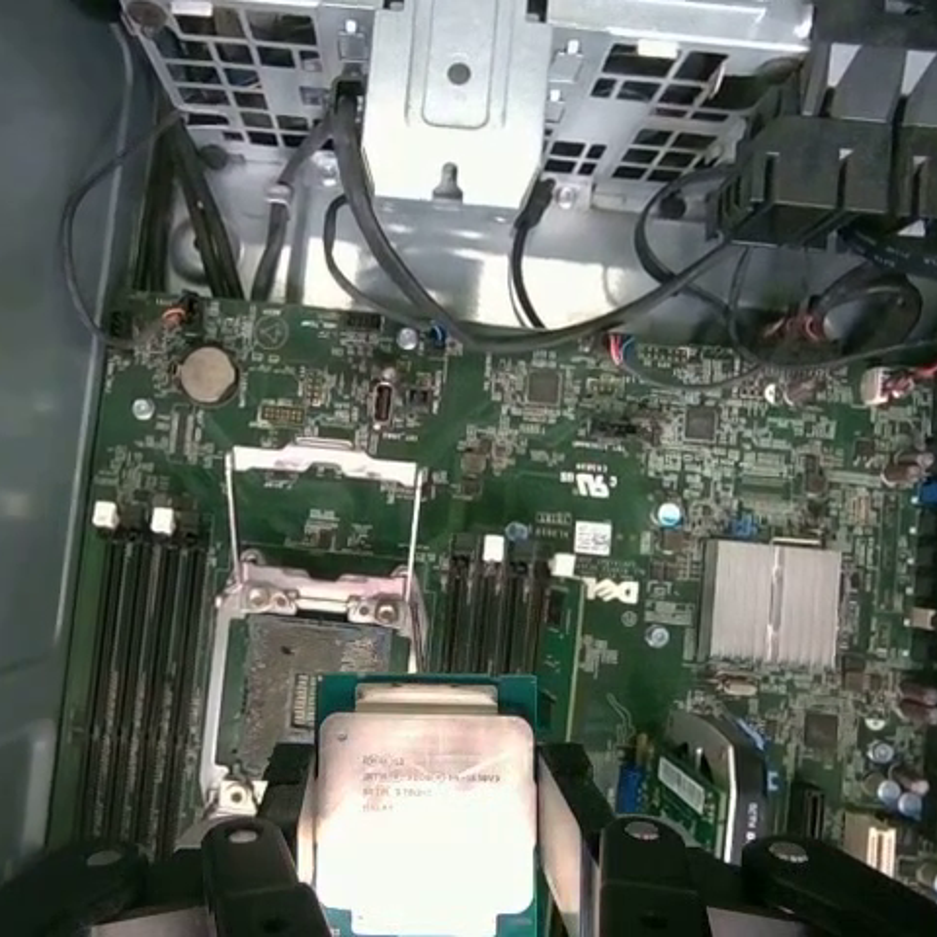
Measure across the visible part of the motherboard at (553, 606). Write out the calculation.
True size ~ 30.7 cm
Opposite edges: (79, 567), (935, 639)
Apparent size = sqrt((935 - 79)**2 + (639 - 567)**2) = 859 px
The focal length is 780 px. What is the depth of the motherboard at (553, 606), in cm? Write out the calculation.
Distance = focal length * true size / apparent size = 780 * 30.7 / 859 = 27.9 cm
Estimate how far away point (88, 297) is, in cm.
27.2
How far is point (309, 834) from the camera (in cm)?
14.0
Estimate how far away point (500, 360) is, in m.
0.285
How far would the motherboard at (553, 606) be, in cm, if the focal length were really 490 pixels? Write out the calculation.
Distance = focal length * true size / apparent size = 490 * 30.7 / 859 = 17.5 cm
